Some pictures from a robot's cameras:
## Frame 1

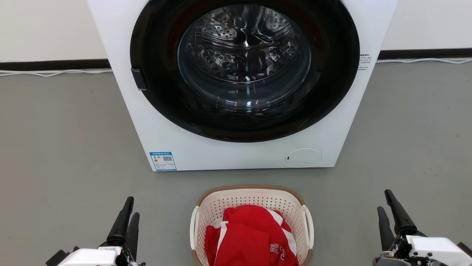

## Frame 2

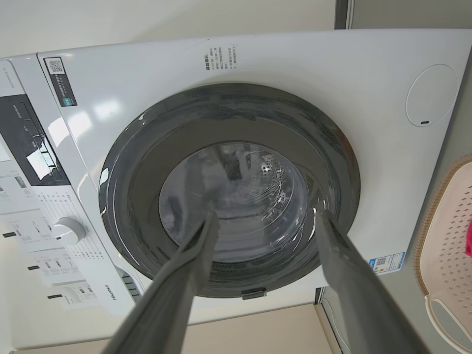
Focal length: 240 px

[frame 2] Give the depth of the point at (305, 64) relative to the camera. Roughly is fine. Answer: The camera sees the point at (305, 64) at a depth of 0.34 m.
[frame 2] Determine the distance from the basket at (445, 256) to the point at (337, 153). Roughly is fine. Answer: As the crow flies, the basket at (445, 256) to the point at (337, 153) is 0.28 m.
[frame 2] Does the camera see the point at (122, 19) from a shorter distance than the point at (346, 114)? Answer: No.
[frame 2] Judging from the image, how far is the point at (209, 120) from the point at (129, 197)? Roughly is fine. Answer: The straight-line distance between the point at (209, 120) and the point at (129, 197) is 0.19 m.
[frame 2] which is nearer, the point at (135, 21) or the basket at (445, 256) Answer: In the comparison between the point at (135, 21) and the basket at (445, 256), the closer to the camera is the basket at (445, 256).
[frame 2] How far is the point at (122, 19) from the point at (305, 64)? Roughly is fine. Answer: The distance from the point at (122, 19) to the point at (305, 64) is 0.60 m.
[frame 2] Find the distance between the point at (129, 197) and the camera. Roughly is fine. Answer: Looking through the camera, the point at (129, 197) is about 0.42 m away.
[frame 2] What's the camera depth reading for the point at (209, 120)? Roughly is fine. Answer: Relative to the camera, the point at (209, 120) sits at a depth of 0.35 m.
